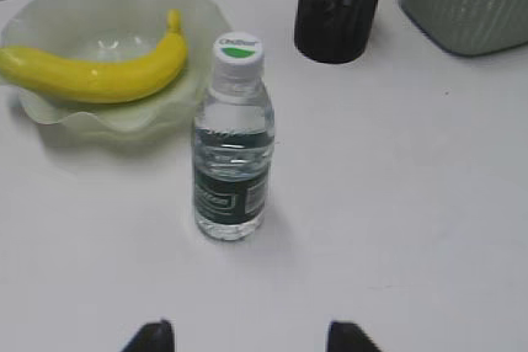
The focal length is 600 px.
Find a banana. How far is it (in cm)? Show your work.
Position in the image: (94, 68)
Edge pixels: (17, 85), (186, 48)
Span in pixels = √((186 - 17)² + (85 - 48)²) = 173 px
Physical span ≈ 15.9 cm
Depth = focal length · physical span / span in pixels = 600 · 15.9 / 173 = 55.1 cm
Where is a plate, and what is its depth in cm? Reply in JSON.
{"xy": [88, 22], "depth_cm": 60.7}
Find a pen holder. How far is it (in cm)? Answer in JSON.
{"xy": [340, 4], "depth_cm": 56.8}
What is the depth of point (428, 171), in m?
0.533
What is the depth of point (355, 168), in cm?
53.4
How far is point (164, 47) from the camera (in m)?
0.572
